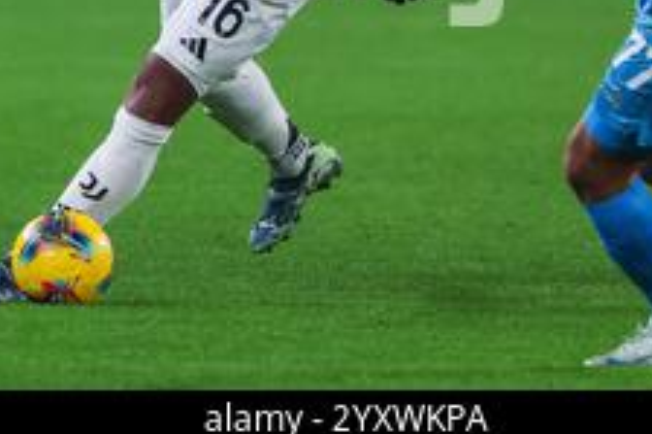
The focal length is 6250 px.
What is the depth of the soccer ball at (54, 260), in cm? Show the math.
Endpoints: (6, 256), (114, 256)
Physical size ≈ 29.3 cm
Apparent size = 114 − 6 = 108 px
Distance = focal length × physical size / apparent size = 6250 × 29.3 / 108 = 1695.6 cm
